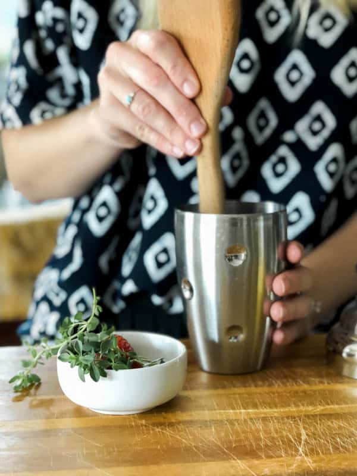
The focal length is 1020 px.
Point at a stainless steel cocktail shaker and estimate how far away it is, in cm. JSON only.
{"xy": [229, 281], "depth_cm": 86.1}
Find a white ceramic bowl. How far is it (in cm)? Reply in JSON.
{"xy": [132, 379], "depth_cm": 77.6}
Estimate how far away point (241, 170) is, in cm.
112.6
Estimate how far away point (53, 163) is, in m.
1.167
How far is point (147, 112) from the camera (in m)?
0.933
